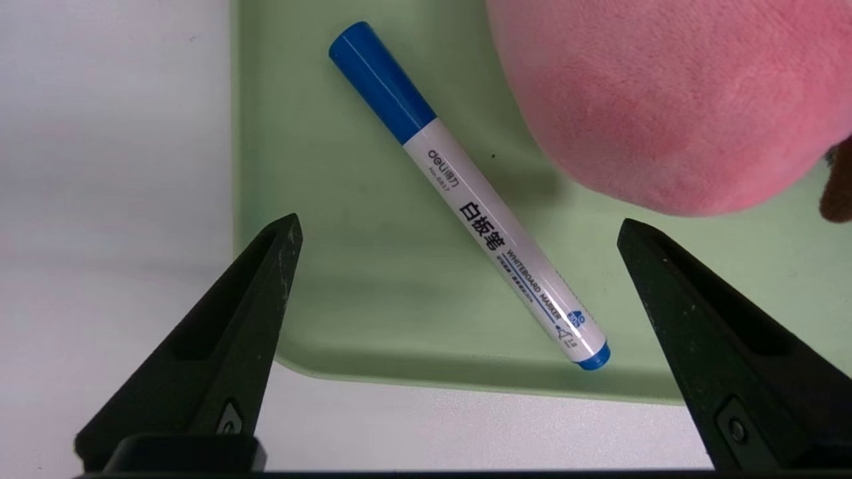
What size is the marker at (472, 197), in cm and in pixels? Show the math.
Real size: about 14.3 cm
Edges: (343, 32), (603, 364)
Size in the image = sqrt((603 - 343)^2 + (364 - 32)^2) = 422 px
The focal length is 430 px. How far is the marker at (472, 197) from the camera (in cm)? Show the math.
Distance from the camera = focal length * real size / size in the image = 430 * 14.3 / 422 = 14.6 cm
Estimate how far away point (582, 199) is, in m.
0.16
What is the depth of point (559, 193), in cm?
15.7
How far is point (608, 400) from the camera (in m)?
0.17
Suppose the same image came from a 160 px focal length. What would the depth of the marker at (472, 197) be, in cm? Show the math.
Distance from the camera = focal length * real size / size in the image = 160 * 14.3 / 422 = 5.4 cm
